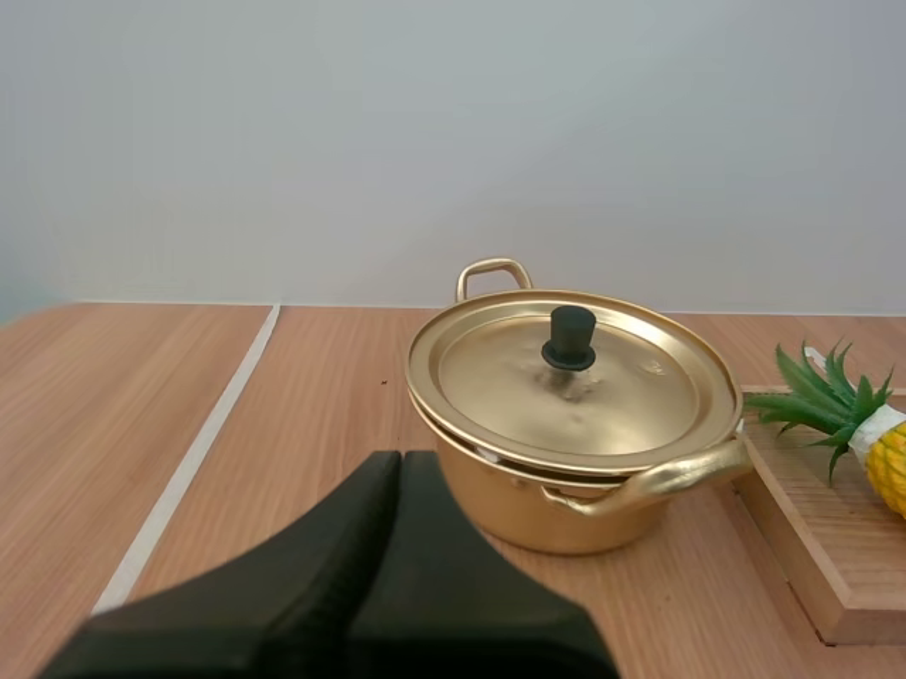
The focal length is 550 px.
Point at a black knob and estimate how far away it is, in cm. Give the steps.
Pixel: (568, 352)
Opposite edges: (569, 306), (569, 369)
Span in pixels = 369 - 306 = 63 px
Actual span ≈ 3.3 cm
Depth = focal length * actual span / span in pixels = 550 * 3.3 / 63 = 28.8 cm
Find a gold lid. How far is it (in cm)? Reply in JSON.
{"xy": [656, 399], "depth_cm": 26.9}
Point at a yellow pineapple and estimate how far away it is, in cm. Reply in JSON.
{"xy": [857, 418], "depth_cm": 28.7}
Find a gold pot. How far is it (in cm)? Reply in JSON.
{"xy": [576, 409], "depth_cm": 25.5}
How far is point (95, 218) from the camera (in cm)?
45.6
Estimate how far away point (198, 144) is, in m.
0.426
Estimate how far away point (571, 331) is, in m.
0.272
